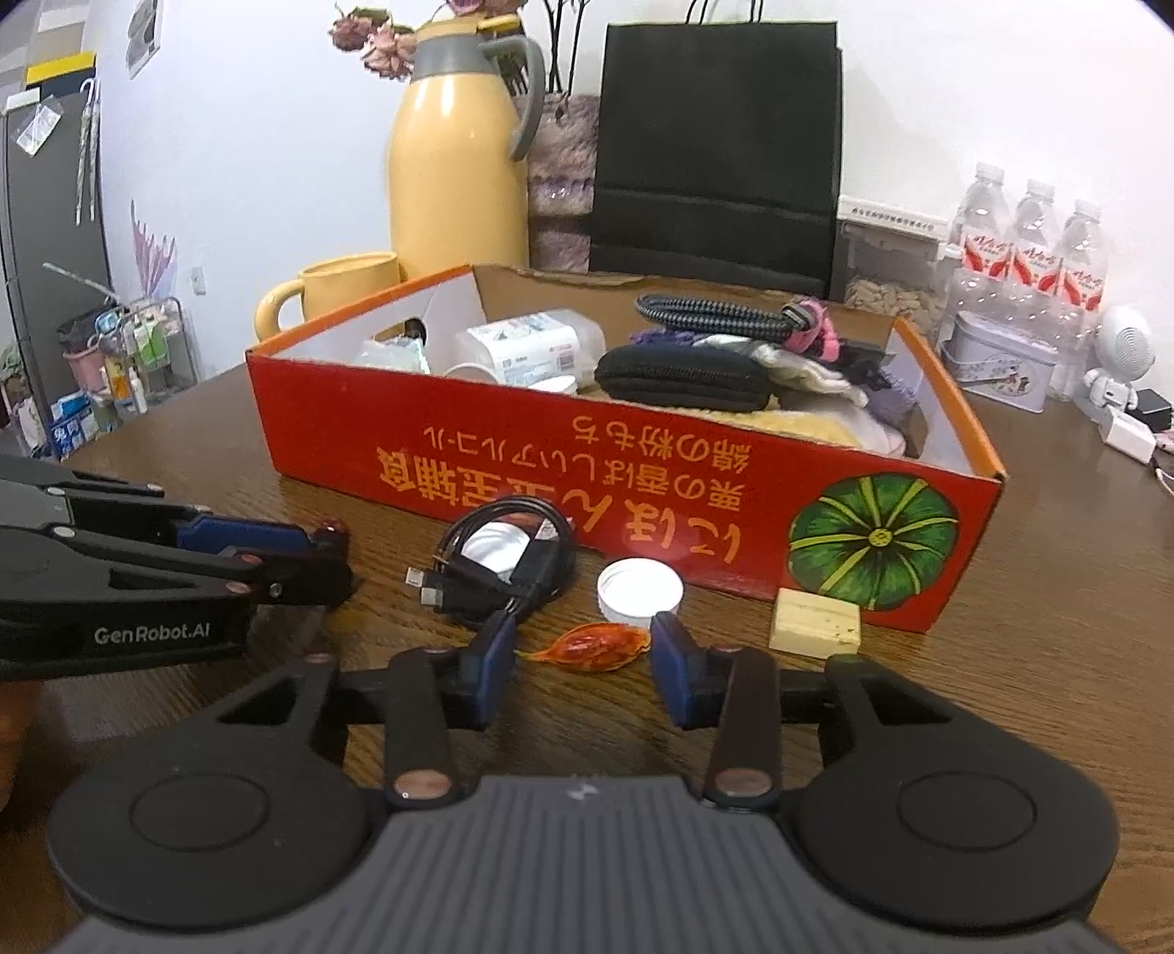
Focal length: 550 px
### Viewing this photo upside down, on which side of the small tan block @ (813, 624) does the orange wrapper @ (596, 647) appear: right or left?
Right

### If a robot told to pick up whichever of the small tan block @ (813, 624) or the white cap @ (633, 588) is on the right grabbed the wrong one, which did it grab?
The white cap

